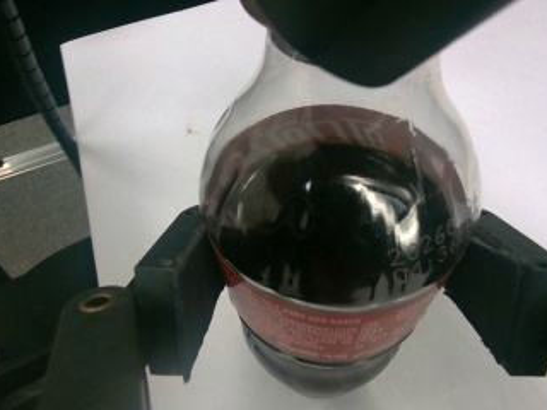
1. How long would a straight line from the spot at (214,178) to the spot at (282,289) be, in centimetres? Spell it out.
Three centimetres
2. what depth is the spot at (423,185) at
Use centimetres. Spell it out.
Seven centimetres
3. So how far away from us is the bottle @ (339,248) in this picture, in centimetres? Spell it out.
Seven centimetres
